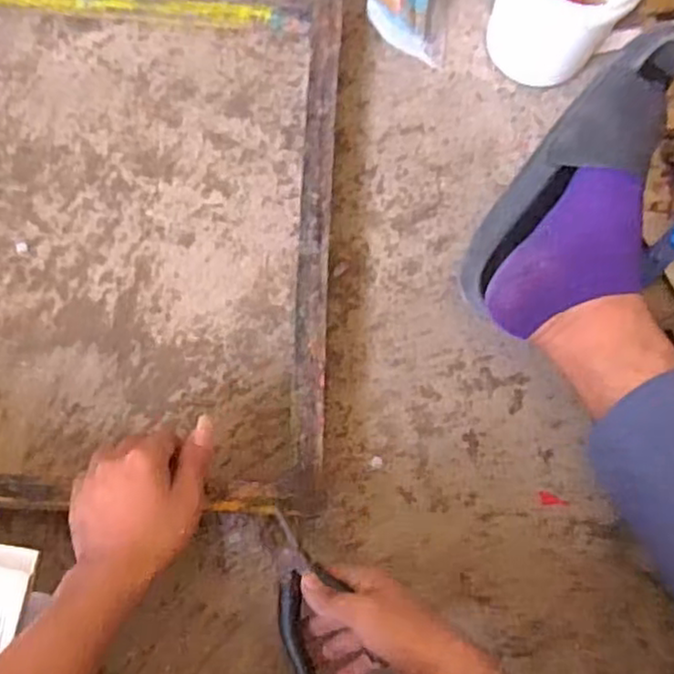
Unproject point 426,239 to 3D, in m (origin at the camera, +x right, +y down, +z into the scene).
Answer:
(0.086, -0.091, 0.681)

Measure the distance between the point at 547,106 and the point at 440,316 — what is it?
239mm

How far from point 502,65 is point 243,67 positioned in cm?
25.4

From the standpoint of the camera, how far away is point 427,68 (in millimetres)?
716

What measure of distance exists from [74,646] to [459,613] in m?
0.323

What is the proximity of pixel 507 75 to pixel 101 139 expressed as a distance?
39.9 centimetres

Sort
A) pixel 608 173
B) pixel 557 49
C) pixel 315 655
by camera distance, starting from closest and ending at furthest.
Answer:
1. pixel 315 655
2. pixel 608 173
3. pixel 557 49

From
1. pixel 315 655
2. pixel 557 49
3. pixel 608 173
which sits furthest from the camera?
pixel 557 49

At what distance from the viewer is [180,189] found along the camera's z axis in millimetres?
669

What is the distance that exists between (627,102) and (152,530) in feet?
1.649

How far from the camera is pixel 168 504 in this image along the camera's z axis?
0.481m

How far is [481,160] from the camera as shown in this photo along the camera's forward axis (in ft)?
2.307

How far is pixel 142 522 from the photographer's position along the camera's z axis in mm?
465

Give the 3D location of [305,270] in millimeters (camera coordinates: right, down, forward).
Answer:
(-28, -56, 621)

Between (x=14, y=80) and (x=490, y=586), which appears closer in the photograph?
(x=490, y=586)

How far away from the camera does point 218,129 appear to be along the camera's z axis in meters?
0.683

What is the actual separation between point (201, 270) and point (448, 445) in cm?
27.9

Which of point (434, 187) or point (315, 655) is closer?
point (315, 655)

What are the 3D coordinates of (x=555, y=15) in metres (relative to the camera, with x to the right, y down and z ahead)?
(0.197, -0.286, 0.656)

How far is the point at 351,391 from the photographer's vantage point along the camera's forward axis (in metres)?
0.639

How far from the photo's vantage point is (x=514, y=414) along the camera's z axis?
639mm

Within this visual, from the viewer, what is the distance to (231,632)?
576mm

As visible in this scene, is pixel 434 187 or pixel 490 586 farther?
pixel 434 187
